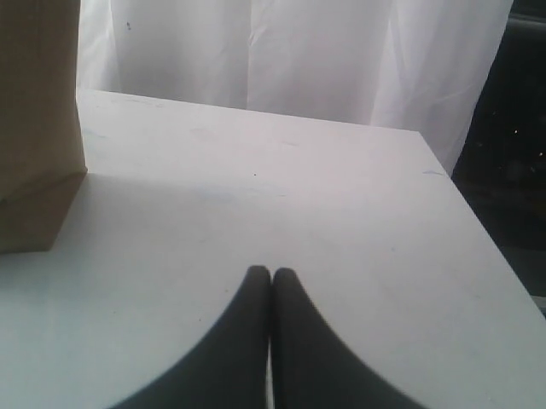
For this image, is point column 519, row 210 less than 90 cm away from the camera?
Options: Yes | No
No
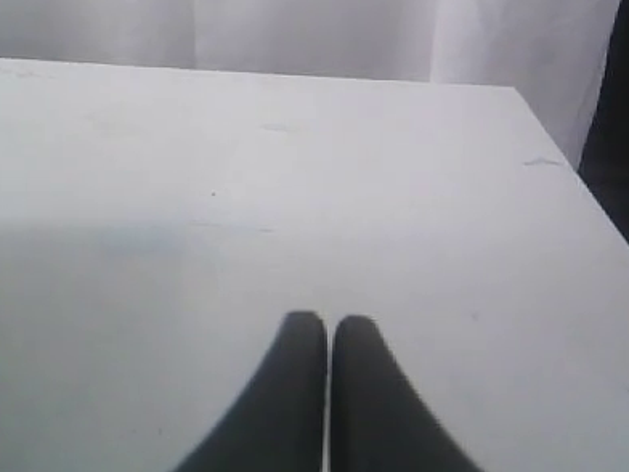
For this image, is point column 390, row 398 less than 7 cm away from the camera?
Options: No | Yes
No
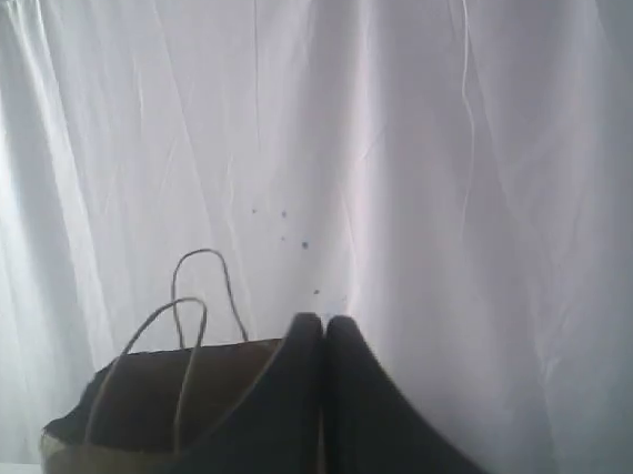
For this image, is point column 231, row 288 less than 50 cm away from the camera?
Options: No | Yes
No
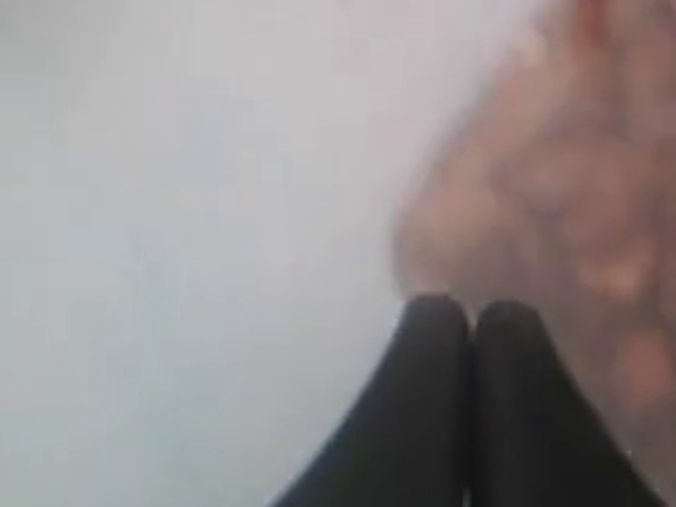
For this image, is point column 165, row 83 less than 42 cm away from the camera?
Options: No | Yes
Yes
